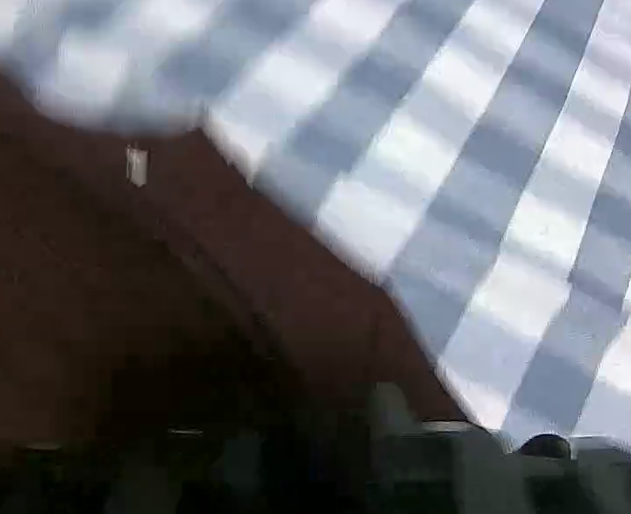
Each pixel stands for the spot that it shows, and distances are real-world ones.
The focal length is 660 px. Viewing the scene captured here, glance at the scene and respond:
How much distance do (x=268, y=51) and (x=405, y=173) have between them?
0.282 feet

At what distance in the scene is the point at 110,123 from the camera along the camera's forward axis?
0.819ft

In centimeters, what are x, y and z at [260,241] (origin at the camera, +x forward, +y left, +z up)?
(22.0, 1.9, 0.5)

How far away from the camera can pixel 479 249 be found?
268 mm

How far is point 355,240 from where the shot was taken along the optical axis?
257 mm

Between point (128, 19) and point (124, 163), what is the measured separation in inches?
3.94

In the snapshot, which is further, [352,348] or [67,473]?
[352,348]

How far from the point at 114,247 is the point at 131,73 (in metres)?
0.104

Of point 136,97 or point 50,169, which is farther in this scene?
point 136,97

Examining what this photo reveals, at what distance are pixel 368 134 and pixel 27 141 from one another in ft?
0.469

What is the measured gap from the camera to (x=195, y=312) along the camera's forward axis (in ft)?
0.652

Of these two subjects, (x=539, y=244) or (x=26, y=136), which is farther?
(x=539, y=244)

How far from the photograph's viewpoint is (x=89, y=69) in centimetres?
26.8

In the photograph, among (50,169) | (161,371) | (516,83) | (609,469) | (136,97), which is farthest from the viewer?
(516,83)

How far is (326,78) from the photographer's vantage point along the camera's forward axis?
29.3 centimetres

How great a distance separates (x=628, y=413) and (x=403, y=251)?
0.119 meters

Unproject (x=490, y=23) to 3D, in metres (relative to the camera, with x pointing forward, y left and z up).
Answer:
(0.338, -0.097, 0.129)

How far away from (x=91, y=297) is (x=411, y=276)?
123mm

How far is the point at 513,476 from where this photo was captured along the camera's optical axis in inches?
3.12

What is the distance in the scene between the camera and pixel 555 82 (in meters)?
0.328

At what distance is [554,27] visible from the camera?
35.1cm

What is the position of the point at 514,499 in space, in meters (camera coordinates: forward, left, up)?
(0.073, -0.024, -0.029)

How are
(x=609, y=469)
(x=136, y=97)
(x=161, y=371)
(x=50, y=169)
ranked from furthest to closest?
(x=136, y=97), (x=50, y=169), (x=161, y=371), (x=609, y=469)
